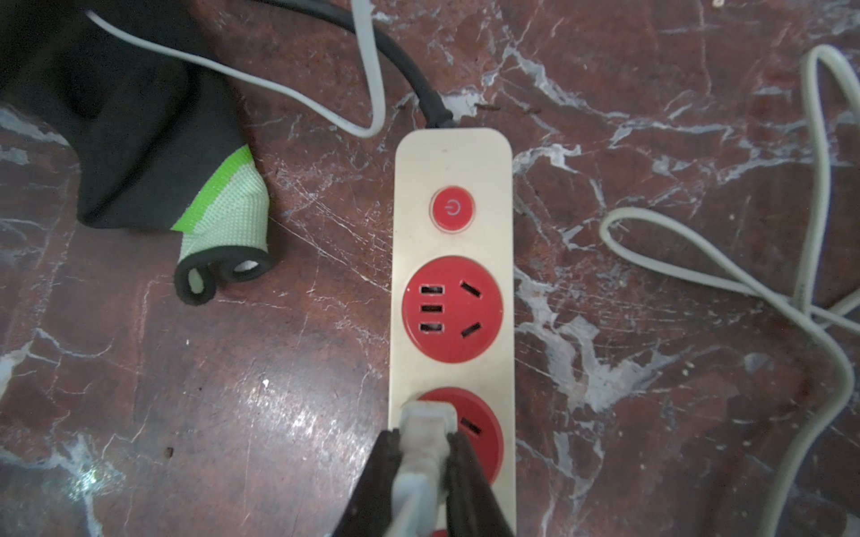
Query: With the camera at the origin and axes x right, y down, z forward, what are the coordinates of the black glove in cm?
Result: (-13.0, -6.7, 14.0)
Query: What translation, in cm, carries the fingertip point onto the red button? Express it along the camera axes: x right, y down, z forward.
Result: (1.2, -7.3, 2.1)
Query: Give the cream power strip's location relative to the fingertip point as (x, y, z) in cm; axes follow the camera with x right, y down, z forward.
Result: (1.3, -8.9, 2.2)
